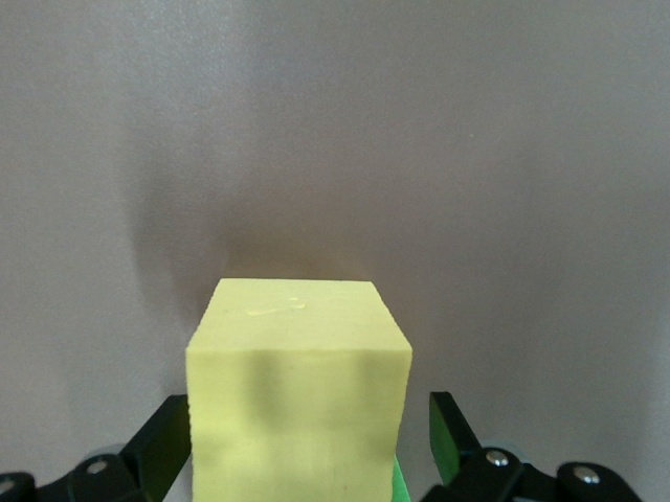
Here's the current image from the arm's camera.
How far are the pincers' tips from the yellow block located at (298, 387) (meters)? Something like 0.061 meters.
